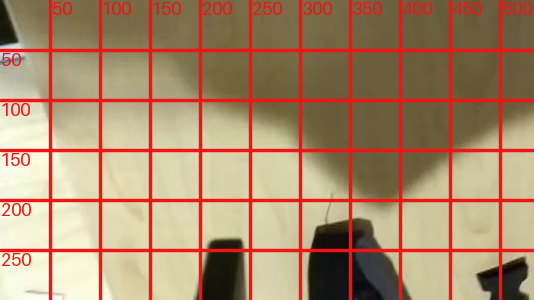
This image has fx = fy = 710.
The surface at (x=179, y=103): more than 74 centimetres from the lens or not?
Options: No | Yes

No

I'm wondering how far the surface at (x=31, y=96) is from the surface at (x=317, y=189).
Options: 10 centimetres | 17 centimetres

17 centimetres

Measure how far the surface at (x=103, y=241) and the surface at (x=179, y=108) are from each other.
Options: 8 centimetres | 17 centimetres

8 centimetres

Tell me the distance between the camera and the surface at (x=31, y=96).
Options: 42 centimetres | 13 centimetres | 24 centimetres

42 centimetres

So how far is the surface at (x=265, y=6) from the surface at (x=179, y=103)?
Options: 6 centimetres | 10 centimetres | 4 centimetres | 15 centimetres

6 centimetres

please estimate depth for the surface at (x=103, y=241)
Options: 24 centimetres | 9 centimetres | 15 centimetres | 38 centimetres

38 centimetres

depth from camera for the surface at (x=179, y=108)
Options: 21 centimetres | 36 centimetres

36 centimetres

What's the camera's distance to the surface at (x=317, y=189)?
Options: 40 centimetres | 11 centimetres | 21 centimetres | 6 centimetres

40 centimetres

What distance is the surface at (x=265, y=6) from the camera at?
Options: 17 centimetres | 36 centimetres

36 centimetres

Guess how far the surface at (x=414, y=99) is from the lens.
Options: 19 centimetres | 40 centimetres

40 centimetres

